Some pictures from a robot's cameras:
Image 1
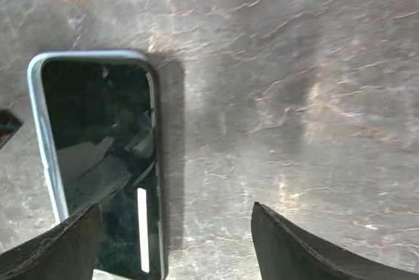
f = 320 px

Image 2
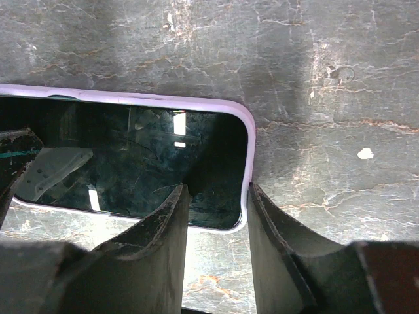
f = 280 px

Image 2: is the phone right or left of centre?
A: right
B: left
B
